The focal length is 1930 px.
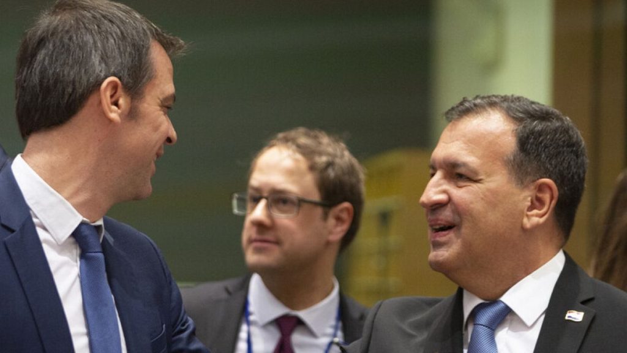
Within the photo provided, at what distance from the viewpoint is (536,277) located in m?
5.37

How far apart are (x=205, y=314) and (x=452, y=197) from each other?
178 centimetres

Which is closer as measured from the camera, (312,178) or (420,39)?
(312,178)

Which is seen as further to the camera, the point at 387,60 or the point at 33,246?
the point at 387,60

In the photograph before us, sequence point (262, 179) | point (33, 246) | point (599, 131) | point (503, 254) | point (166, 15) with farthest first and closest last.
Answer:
point (166, 15), point (599, 131), point (262, 179), point (503, 254), point (33, 246)

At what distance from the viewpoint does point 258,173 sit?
7.39 metres

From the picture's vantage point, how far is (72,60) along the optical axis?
466 centimetres

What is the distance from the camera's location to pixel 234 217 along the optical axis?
17297 mm

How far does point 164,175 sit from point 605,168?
5932 millimetres

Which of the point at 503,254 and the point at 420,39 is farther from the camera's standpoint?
the point at 420,39

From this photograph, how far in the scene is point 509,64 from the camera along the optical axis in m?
13.1

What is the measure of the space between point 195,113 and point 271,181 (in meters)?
9.46

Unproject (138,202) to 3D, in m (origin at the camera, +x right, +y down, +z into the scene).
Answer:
(-1.49, 0.22, 16.45)

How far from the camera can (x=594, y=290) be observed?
5.29 metres

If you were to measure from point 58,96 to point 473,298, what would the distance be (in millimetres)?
1464

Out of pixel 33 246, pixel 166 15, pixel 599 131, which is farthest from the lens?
pixel 166 15

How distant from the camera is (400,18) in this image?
16984mm

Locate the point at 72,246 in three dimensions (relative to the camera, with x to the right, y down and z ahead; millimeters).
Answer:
(-585, 169, 4699)

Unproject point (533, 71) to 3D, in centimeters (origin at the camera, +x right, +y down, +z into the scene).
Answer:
(139, -66, 1221)

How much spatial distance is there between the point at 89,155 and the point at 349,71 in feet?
41.9

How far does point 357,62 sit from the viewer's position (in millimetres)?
17406

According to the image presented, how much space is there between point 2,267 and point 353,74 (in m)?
13.1

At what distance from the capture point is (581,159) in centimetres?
564
